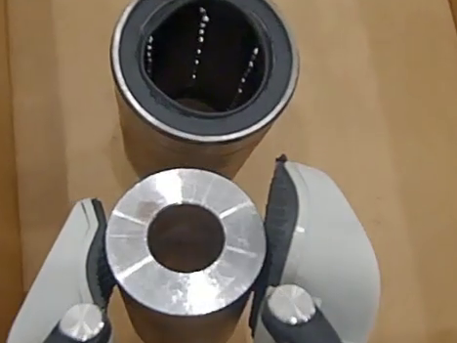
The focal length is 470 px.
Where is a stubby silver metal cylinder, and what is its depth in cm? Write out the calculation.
Position in the image: (186, 301)
Opposite edges: (119, 287), (264, 230)
Span in pixels = √((264 - 119)² + (287 - 230)²) = 156 px
True span ≈ 3.5 cm
Depth = focal length · true span / span in pixels = 470 · 3.5 / 156 = 10.5 cm
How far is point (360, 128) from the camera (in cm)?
19.8
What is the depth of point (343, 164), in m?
0.20
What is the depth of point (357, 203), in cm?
19.2
